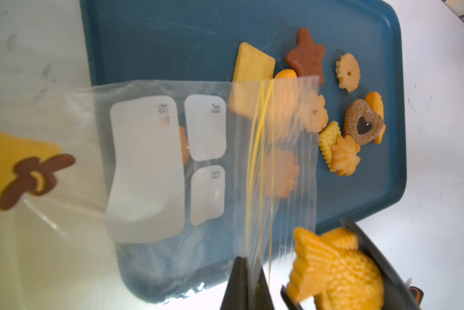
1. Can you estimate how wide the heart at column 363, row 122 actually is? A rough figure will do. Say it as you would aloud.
forty-six millimetres
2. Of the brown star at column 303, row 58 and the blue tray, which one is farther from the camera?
the brown star
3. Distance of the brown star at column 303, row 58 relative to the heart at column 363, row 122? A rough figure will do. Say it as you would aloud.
one hundred five millimetres
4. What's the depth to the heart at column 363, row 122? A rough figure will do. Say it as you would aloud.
two hundred thirteen millimetres
